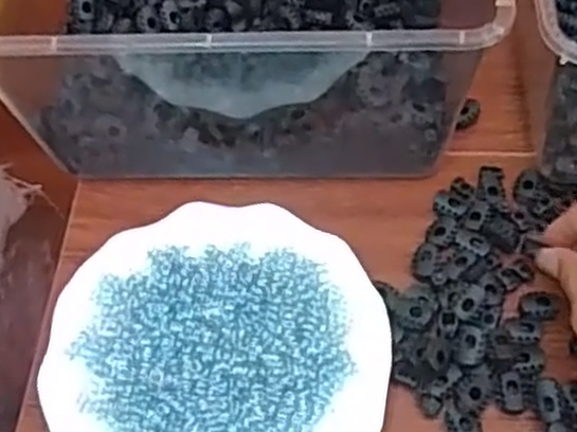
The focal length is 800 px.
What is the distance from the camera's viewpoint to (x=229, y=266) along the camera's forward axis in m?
0.454

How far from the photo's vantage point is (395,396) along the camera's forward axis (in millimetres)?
437

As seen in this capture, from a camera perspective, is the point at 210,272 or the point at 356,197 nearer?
the point at 210,272

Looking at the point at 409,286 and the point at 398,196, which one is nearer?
the point at 409,286

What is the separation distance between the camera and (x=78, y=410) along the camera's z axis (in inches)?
16.61

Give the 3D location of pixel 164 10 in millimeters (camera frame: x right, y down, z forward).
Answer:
(-84, -140, 544)

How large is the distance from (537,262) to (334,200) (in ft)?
0.434

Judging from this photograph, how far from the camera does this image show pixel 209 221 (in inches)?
18.77

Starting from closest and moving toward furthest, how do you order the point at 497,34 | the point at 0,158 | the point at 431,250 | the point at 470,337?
the point at 497,34, the point at 470,337, the point at 431,250, the point at 0,158

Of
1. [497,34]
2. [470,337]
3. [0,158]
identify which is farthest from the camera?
[0,158]

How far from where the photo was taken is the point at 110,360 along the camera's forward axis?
17.17 inches

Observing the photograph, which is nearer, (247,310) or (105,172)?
(247,310)

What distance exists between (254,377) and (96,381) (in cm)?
8.6

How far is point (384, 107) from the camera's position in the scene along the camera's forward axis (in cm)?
46.3

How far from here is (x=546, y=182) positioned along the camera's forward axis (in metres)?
0.491

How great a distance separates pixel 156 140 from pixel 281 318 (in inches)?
5.39

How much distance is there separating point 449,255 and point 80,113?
0.241m

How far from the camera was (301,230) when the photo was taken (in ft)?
1.547

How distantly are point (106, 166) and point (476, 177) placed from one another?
0.775 feet

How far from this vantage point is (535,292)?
0.452m

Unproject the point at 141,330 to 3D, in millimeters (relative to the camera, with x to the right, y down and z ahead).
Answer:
(-81, 64, 442)

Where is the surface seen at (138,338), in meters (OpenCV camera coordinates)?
(-0.083, 0.068, 0.440)

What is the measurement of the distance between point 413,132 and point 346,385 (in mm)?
154
